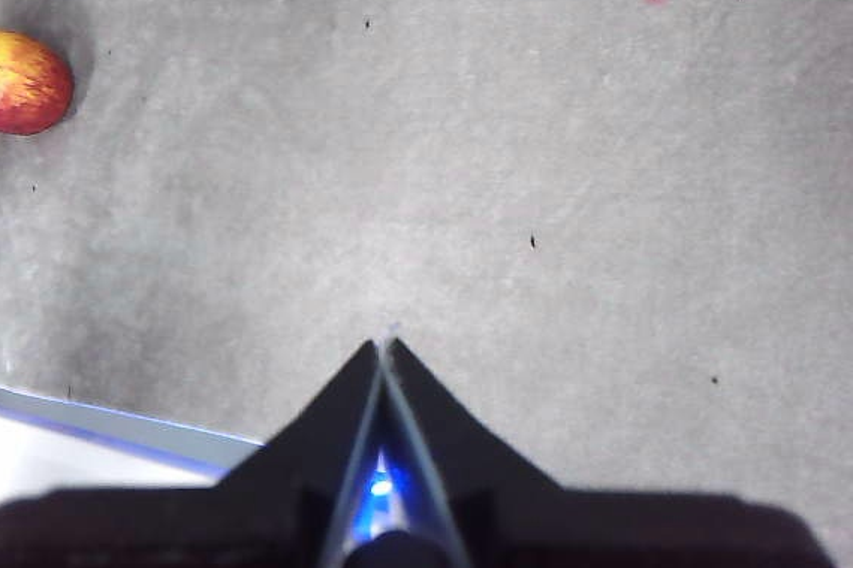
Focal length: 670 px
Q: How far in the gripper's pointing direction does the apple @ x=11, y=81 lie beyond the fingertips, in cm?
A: 35.3cm
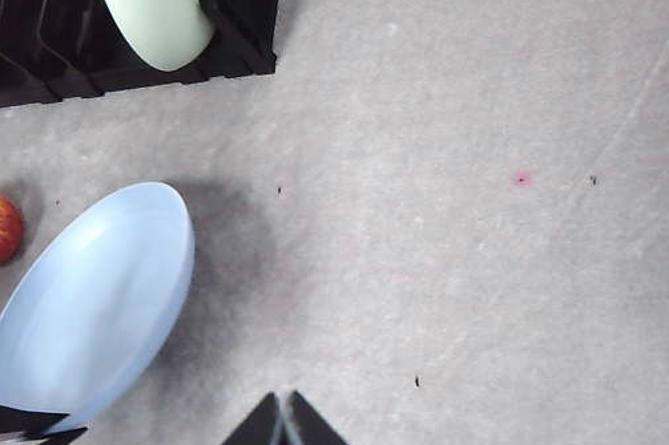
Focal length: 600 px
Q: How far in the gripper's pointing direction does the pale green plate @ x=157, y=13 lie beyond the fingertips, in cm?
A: 27.0cm
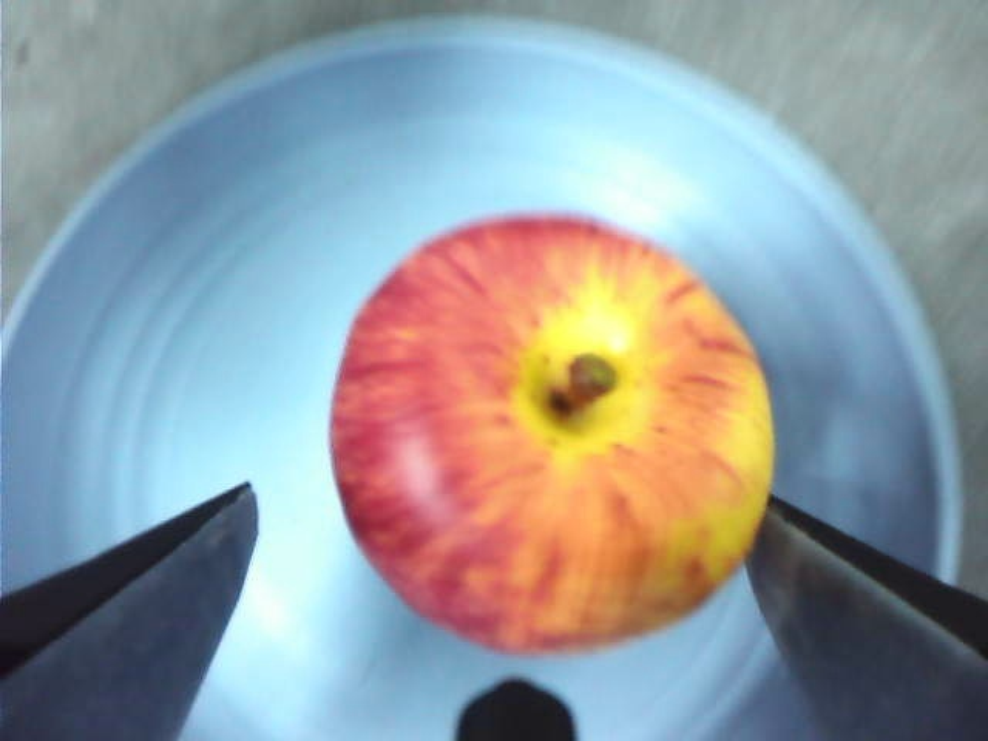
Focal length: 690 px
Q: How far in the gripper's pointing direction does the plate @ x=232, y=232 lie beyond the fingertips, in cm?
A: 6.6cm
